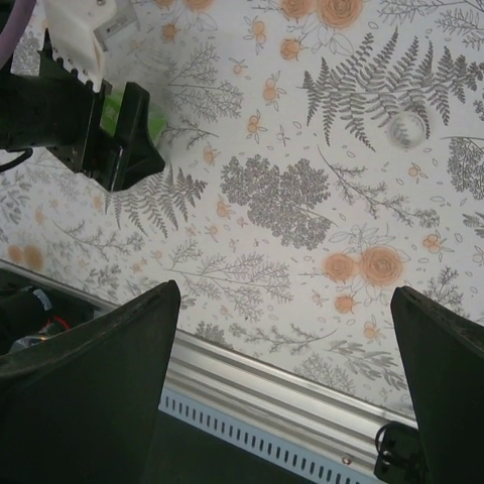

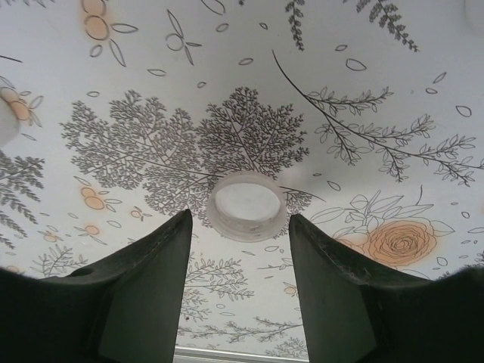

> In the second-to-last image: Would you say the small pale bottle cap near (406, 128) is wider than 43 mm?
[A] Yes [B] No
B
